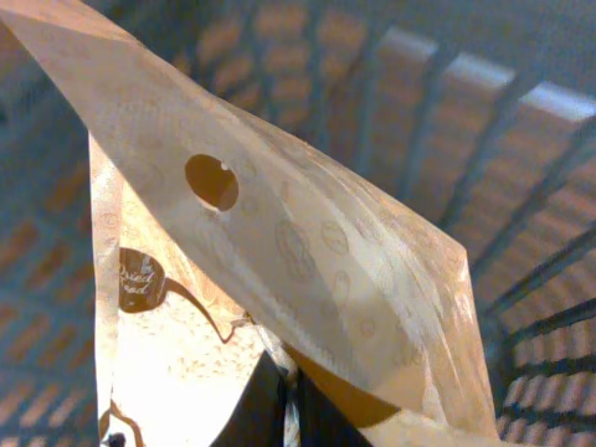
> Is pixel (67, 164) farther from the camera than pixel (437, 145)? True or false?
False.
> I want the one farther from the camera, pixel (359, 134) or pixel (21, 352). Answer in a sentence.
Between pixel (359, 134) and pixel (21, 352), the object deeper in the scene is pixel (359, 134).
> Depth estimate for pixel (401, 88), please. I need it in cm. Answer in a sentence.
The z-distance from the camera to pixel (401, 88) is 20.9 cm.
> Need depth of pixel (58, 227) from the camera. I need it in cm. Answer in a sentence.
Looking through the camera, pixel (58, 227) is about 19.0 cm away.
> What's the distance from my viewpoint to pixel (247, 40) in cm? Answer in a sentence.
The camera is separated from pixel (247, 40) by 21.8 cm.
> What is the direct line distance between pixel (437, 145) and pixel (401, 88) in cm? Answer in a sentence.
The vector from pixel (437, 145) to pixel (401, 88) has a length of 4.0 cm.
